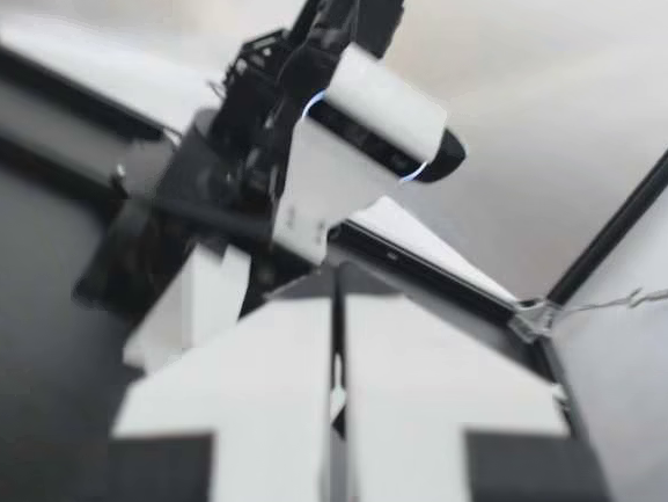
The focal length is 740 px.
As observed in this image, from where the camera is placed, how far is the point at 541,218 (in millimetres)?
794

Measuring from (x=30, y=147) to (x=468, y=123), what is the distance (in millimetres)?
429

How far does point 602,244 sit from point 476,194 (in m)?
0.139

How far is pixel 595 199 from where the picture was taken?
772 millimetres

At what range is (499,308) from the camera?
769 millimetres

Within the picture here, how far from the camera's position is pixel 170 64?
29.86 inches

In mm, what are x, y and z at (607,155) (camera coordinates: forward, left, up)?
(753, -277, 97)

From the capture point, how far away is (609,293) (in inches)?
28.94

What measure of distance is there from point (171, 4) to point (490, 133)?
346mm

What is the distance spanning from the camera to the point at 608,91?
732mm

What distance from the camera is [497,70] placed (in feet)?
2.448

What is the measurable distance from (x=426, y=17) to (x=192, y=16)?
0.758ft

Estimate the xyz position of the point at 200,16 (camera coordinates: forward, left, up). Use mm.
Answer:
(730, 131, 231)

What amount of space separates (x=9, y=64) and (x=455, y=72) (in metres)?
0.423

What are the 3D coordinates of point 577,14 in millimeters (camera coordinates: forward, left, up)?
(712, -233, 226)

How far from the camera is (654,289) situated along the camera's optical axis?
27.04 inches

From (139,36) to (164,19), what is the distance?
0.032m

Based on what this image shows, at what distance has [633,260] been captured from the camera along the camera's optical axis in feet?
2.362
